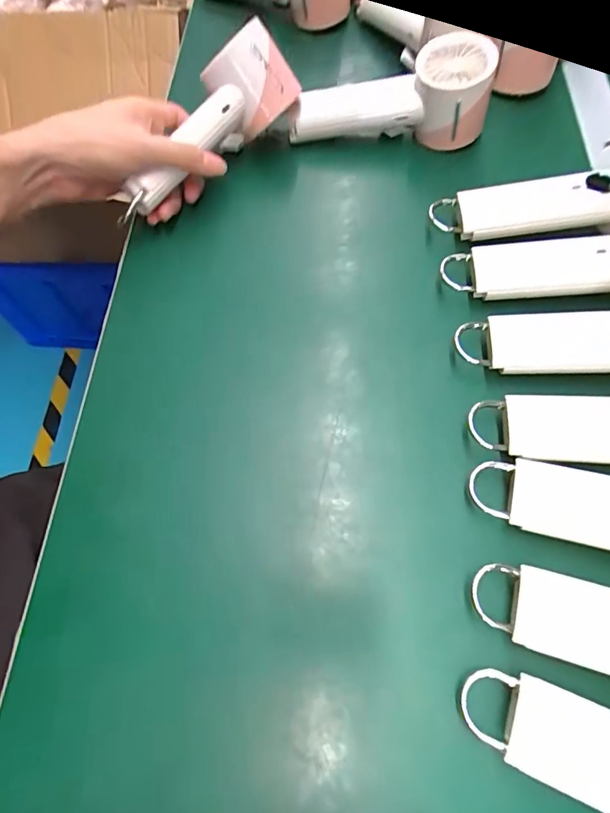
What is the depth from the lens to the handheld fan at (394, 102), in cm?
41.7
